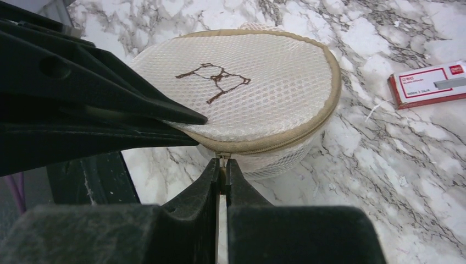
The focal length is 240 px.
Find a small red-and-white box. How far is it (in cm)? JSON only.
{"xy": [432, 84], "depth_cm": 24.4}
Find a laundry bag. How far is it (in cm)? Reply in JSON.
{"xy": [253, 75], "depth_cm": 17.4}
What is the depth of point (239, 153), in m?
0.14
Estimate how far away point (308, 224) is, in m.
0.03
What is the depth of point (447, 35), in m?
0.27
